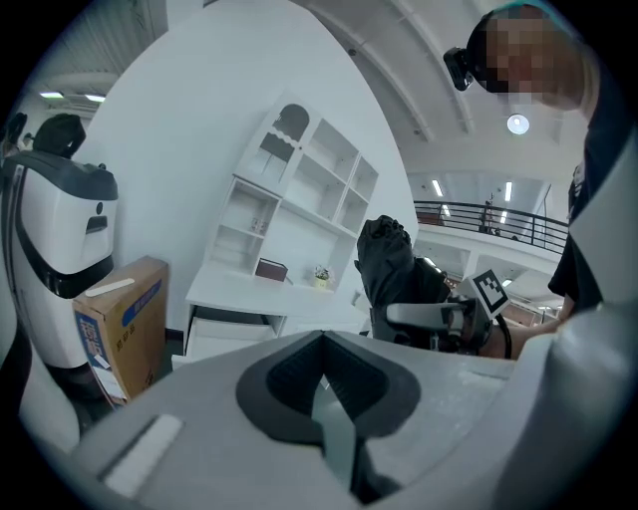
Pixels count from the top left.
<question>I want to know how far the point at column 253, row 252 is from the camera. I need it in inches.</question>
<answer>36.4 inches</answer>
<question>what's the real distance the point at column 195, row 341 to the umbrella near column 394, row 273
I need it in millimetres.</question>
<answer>689 millimetres</answer>
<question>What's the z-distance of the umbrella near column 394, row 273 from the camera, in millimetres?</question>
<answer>182 millimetres</answer>
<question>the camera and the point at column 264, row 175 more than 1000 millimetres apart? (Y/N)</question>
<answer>N</answer>
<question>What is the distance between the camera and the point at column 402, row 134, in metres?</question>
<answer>4.088 metres</answer>
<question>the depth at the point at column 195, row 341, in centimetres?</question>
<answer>43.2 centimetres</answer>
